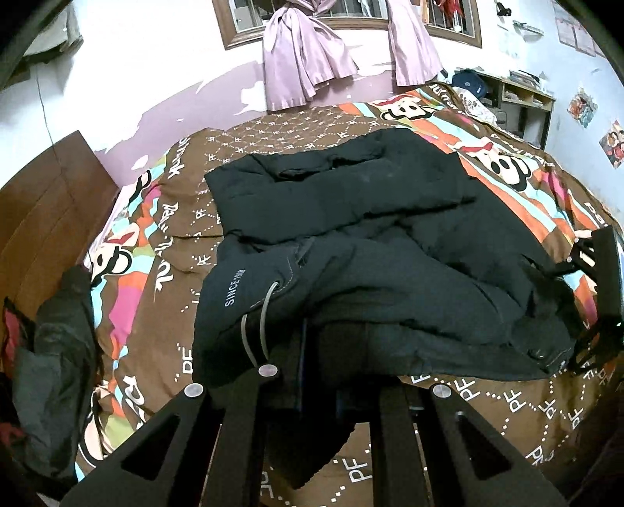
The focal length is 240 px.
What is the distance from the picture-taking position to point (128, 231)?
0.588m

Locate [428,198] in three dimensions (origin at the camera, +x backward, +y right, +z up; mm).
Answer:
(-346, 186, 104)

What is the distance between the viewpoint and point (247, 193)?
404 millimetres

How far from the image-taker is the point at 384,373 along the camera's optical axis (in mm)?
77

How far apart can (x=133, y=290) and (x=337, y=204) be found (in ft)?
1.523

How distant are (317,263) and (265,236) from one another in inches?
8.80

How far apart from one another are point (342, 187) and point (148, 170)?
889 mm

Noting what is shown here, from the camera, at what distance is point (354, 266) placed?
0.108m

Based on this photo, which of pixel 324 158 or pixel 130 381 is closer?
pixel 130 381

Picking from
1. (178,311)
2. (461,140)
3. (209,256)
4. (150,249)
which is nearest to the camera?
(178,311)

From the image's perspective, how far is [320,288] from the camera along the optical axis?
0.104 metres

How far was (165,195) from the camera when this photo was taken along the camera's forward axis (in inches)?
26.14

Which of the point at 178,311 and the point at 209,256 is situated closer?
the point at 178,311

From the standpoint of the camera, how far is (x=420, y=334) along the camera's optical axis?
91 mm

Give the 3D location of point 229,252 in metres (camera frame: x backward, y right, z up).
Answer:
(-0.312, -0.113, 0.014)

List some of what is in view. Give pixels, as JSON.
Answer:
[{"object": "wooden panel", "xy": [43, 203]}, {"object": "large black padded jacket", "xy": [371, 242]}]

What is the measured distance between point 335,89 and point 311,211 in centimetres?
108.9

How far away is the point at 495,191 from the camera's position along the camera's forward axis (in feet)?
1.298
